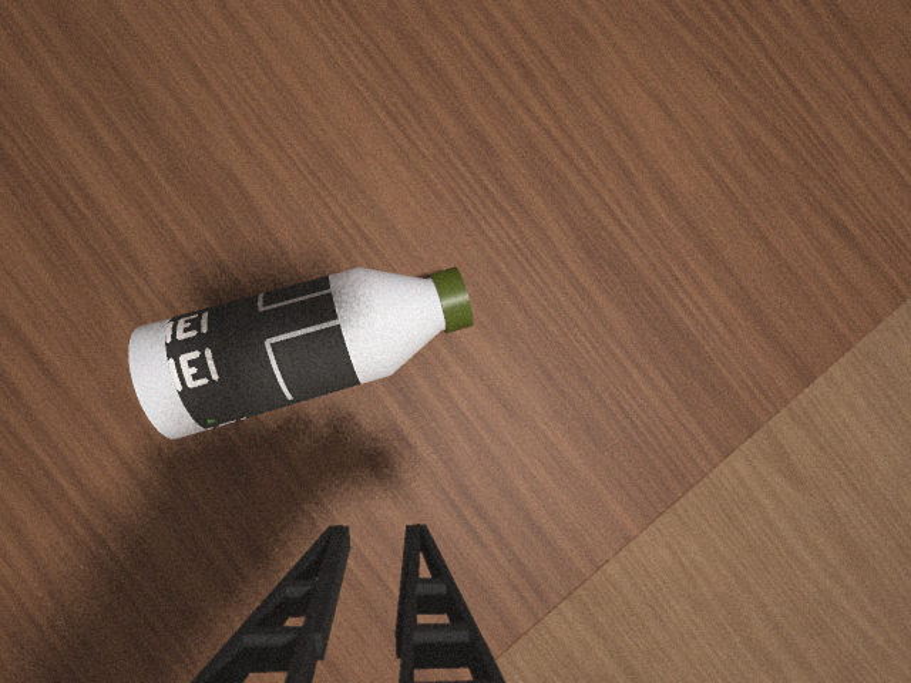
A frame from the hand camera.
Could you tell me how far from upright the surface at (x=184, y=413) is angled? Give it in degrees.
47

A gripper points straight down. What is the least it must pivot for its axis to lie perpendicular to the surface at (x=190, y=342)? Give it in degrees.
21

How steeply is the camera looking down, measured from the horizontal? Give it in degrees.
82

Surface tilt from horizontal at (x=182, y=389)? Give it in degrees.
19

